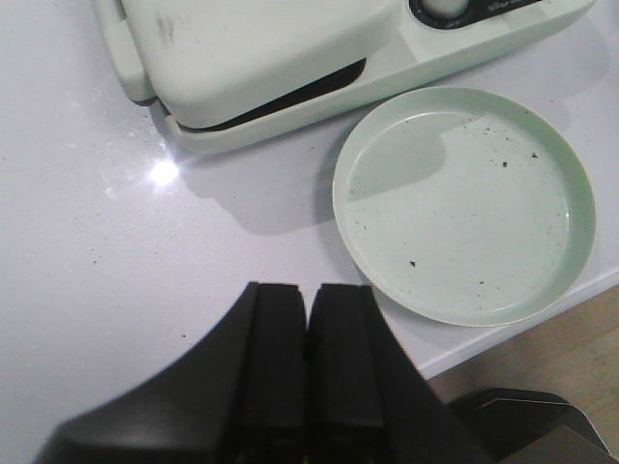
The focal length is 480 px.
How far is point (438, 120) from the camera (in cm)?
38.8
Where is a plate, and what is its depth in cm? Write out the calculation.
Pixel: (462, 197)
Edge pixels: (334, 206), (593, 206)
Apparent span = 593 - 334 = 259 px
Real span ~ 18.7 cm
Distance = focal length * real span / apparent span = 480 * 18.7 / 259 = 34.7 cm
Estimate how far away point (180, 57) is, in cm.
28.5
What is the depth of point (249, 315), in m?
0.10
